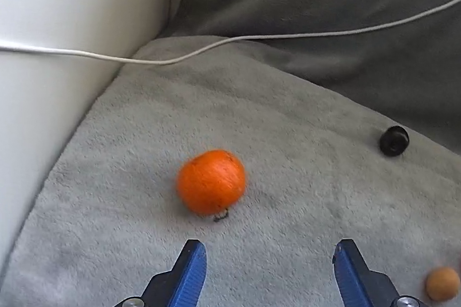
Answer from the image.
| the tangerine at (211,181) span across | 1.4 inches |
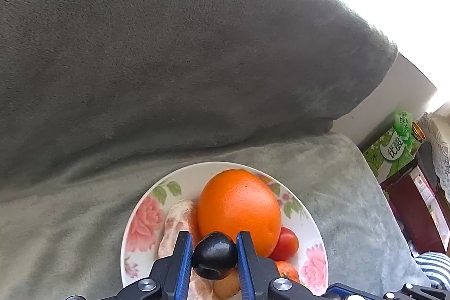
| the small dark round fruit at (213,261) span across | 0.8 inches |
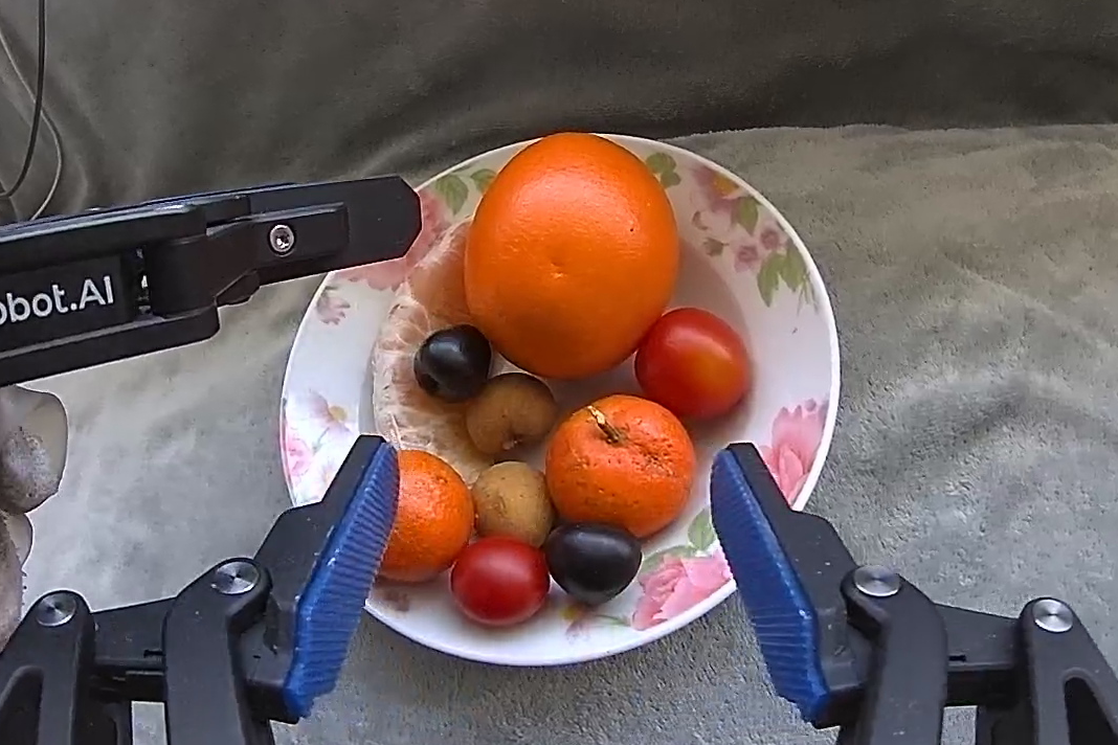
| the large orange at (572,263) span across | 2.5 inches |
